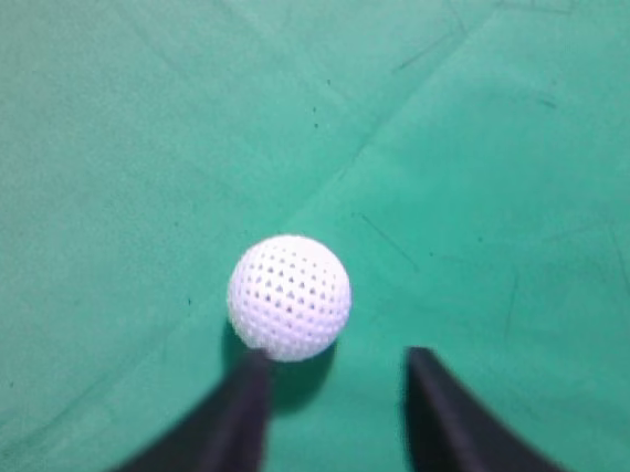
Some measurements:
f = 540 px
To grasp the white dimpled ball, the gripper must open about 3.7 centimeters.
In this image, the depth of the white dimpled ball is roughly 15.4 centimeters.
